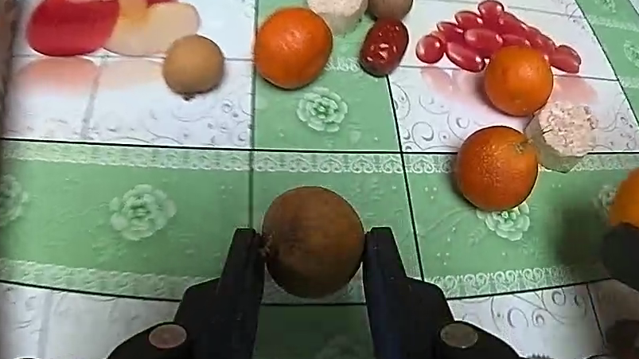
Making a collage where they overlap and the real depth order is kept, which of the brown round fruit located at (315, 235) or the red date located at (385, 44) goes behind? Answer: the red date
Does the brown round fruit located at (315, 235) miss out on being the less distant of it and the red date from the lens? Answer: no
